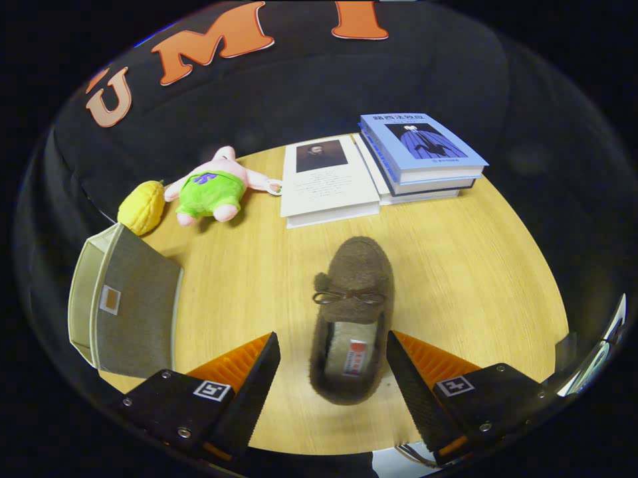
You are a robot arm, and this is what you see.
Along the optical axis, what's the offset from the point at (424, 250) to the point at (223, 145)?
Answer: 31.7 cm farther.
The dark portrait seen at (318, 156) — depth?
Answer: 47.0 cm, roughly.
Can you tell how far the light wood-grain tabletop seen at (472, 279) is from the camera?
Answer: 27.0 cm, roughly.
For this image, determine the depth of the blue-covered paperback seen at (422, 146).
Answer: Roughly 32.2 cm from the viewpoint.
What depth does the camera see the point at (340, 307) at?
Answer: The depth is 20.8 cm.
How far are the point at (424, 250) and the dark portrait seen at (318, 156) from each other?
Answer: Close to 33.0 cm.
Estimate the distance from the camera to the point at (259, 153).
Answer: 61.4 cm.
